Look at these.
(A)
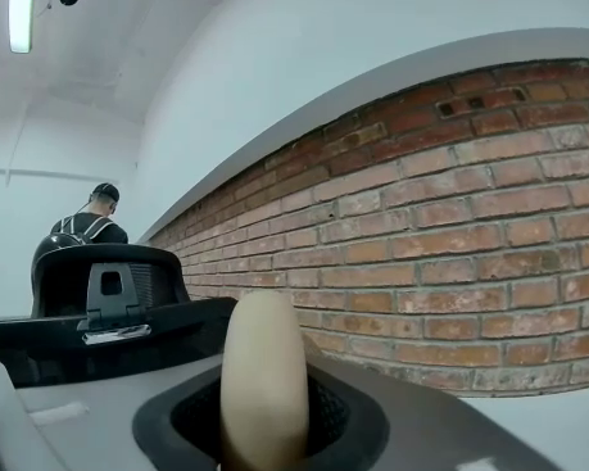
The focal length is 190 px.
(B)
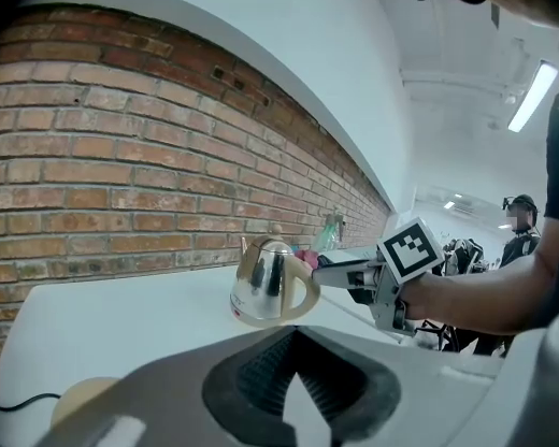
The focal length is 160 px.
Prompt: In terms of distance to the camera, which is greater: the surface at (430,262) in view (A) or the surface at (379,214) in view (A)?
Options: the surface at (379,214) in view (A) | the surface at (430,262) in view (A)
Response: the surface at (379,214) in view (A)

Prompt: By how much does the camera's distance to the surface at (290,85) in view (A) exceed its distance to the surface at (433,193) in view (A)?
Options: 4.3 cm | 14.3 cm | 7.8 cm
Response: 7.8 cm

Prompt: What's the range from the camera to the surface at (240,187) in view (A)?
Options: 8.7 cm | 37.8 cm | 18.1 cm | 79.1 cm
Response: 79.1 cm

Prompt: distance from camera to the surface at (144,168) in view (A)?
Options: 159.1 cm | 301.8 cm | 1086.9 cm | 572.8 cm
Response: 159.1 cm

